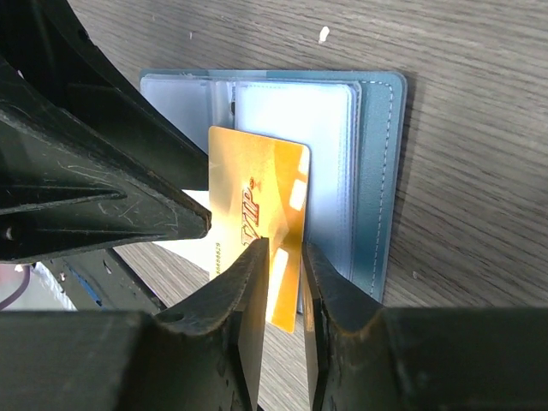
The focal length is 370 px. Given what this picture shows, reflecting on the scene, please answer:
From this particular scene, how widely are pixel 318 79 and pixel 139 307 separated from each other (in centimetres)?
23.0

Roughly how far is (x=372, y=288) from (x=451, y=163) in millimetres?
52

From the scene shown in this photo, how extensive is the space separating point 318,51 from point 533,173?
0.274ft

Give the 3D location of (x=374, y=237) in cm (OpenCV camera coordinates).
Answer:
(3.6, 1.1, 12.9)

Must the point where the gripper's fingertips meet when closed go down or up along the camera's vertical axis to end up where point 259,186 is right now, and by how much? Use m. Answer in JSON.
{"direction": "up", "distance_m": 0.025}

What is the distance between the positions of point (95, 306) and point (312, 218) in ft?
0.912

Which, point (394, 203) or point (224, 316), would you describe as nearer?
point (224, 316)

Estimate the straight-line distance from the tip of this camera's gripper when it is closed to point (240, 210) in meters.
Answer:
0.027

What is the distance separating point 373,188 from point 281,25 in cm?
7.7

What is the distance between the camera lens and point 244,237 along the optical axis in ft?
0.539

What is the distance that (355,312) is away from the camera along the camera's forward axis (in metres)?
0.076

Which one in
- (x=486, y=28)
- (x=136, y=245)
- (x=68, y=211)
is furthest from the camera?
(x=136, y=245)

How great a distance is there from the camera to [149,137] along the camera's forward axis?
0.162 meters

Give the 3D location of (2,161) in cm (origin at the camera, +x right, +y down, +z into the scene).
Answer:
(-9.4, -1.5, 13.1)

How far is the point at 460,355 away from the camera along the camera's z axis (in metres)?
0.031

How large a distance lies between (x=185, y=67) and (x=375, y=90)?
0.374 feet

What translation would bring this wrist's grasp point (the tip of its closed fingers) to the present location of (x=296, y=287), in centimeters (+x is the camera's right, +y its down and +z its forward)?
(0.6, 1.6, 0.2)

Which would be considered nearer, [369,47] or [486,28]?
[486,28]

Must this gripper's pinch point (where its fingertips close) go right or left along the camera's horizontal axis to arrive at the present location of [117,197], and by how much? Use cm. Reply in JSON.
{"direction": "left", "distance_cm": 6.2}

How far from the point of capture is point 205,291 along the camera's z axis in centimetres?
9.3

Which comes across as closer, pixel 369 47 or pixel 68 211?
pixel 369 47

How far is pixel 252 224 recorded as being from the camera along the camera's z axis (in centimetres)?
15.9

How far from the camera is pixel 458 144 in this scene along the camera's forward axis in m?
0.111

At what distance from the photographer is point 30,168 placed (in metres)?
0.133

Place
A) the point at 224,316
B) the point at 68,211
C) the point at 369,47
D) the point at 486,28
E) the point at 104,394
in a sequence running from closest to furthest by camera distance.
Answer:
1. the point at 104,394
2. the point at 224,316
3. the point at 486,28
4. the point at 369,47
5. the point at 68,211

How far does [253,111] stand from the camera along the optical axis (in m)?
0.150

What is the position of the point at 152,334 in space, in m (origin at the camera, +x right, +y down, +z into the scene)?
(-0.013, 0.013, 0.039)
